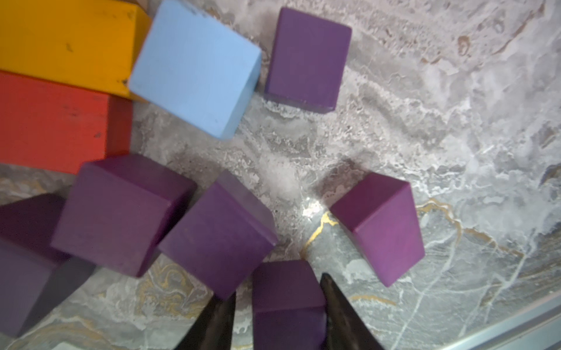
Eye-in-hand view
Input: Estimate depth: the spot at (83,100). A rough figure will do.
Output: approx. 3 in
Input: Estimate depth: the spot at (252,261). A rough figure will do.
Output: approx. 3 in
Input: Estimate depth: the spot at (280,199). A rough figure will do.
Output: approx. 4 in
Input: Estimate depth: the spot at (249,19). A rough figure will do.
Output: approx. 3 in
Input: Estimate depth: the spot at (163,258). A rough figure will do.
Output: approx. 4 in
Input: From the spot at (249,19), how far is the spot at (208,329)? A rough figure will do.
Output: approx. 4 in
